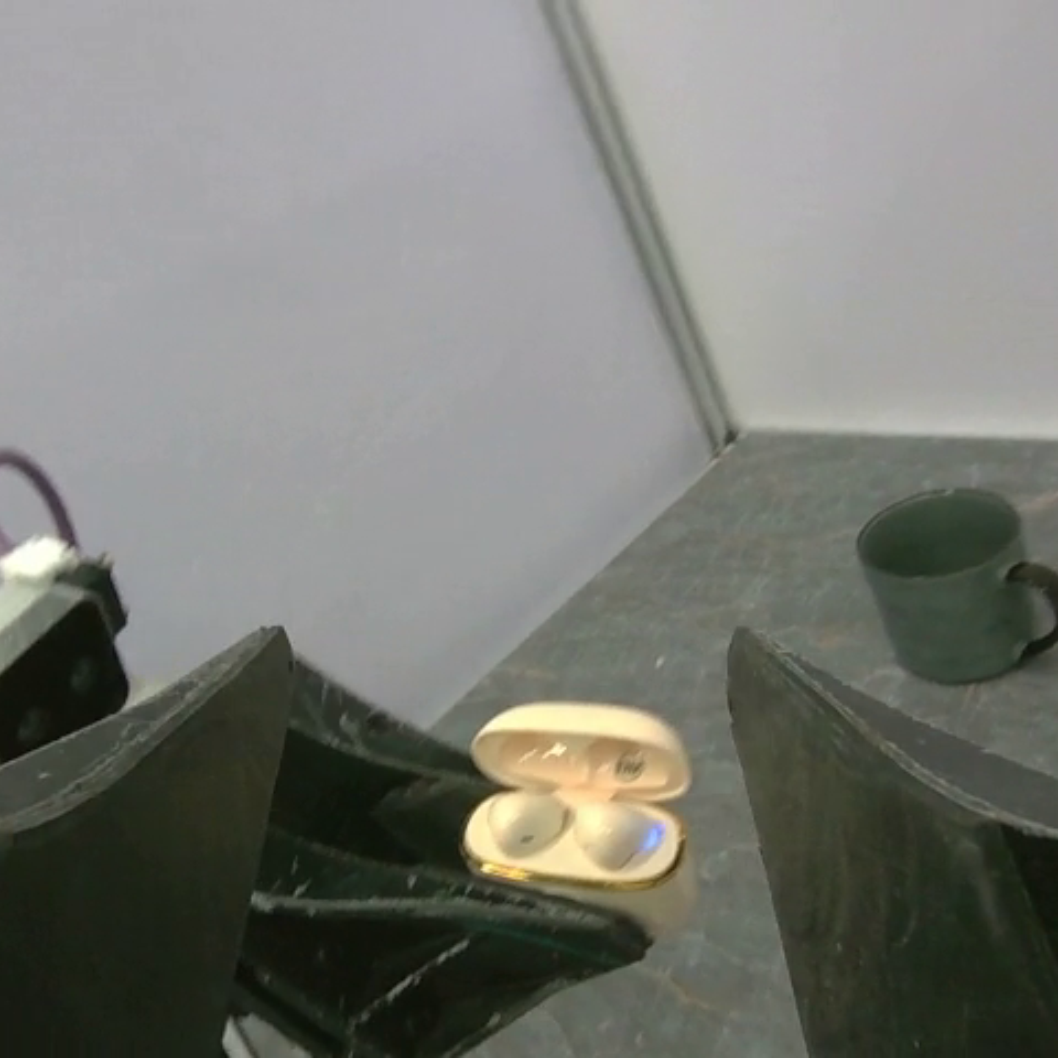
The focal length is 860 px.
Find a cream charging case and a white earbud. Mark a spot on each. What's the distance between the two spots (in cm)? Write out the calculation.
Cream charging case: pixel (576, 750), depth ≈ 20.2 cm
White earbud: pixel (527, 821), depth ≈ 19.9 cm
Offset across the image ≈ 1.9 cm
Depth offset = 20.2 - 19.9 = 0.3 cm
Straight-line distance = sqrt(offset across the image^2 + depth offset^2) = sqrt(1.9^2 + 0.3^2) = 1.9 cm
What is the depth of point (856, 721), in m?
0.100
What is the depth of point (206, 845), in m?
0.108
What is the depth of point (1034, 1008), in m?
0.064
